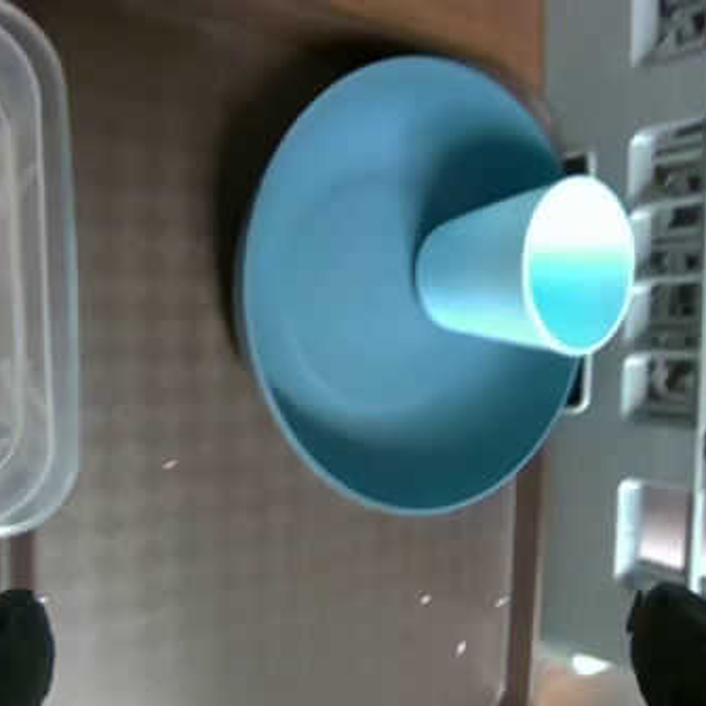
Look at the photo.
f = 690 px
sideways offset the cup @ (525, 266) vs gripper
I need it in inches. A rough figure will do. Right: 3 in
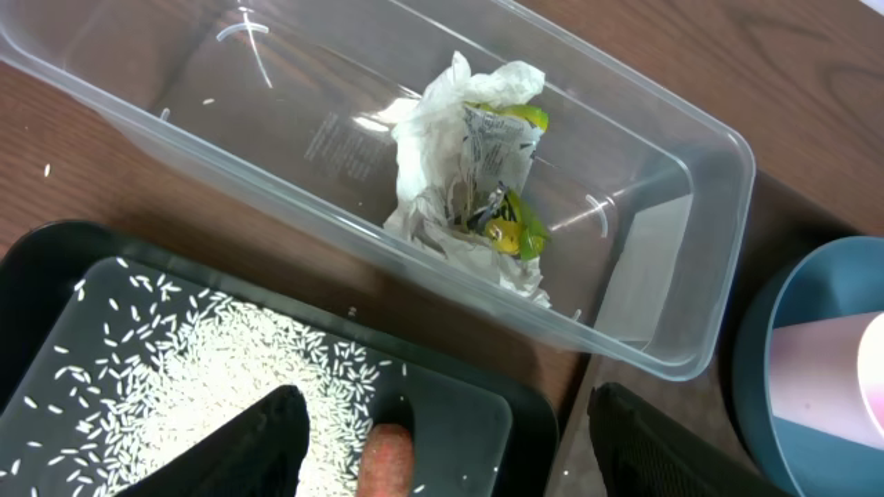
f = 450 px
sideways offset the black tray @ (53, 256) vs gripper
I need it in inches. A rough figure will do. Left: 7 in
